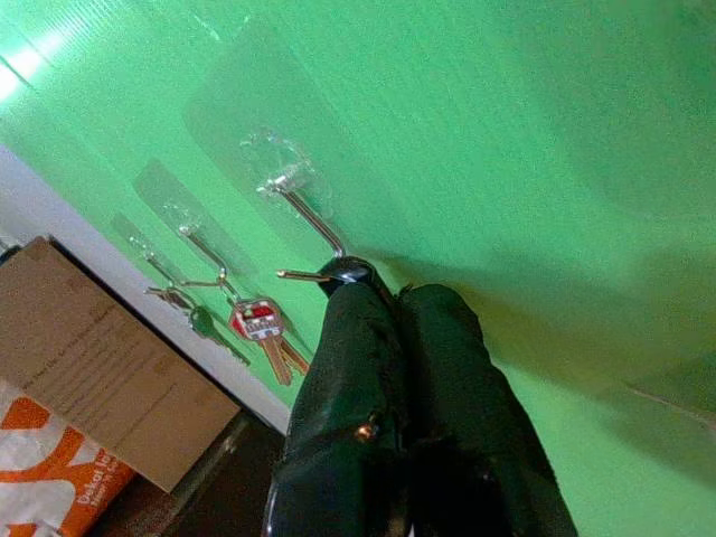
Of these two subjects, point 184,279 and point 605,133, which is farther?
point 184,279

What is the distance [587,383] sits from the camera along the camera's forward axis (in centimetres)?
9.2

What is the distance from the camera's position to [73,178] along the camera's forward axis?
0.245 metres

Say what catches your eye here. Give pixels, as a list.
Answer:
- key ring (349,270)

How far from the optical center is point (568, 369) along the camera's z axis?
9.3 centimetres

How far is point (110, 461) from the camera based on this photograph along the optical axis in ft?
2.456

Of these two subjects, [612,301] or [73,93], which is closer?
[612,301]

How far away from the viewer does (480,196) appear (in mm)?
71

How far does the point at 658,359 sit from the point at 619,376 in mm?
11

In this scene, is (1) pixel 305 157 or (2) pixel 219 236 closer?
(1) pixel 305 157

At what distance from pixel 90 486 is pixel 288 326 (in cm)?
75.1

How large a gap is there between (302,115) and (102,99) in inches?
3.56

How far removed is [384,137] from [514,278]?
0.112 feet

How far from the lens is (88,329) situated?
61.5 cm

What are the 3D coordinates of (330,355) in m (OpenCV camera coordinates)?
(-0.004, 0.015, 0.075)

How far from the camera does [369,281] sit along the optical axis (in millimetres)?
101

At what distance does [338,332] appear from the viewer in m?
0.082

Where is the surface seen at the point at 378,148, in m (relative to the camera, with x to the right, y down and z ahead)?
(0.004, -0.020, 0.078)
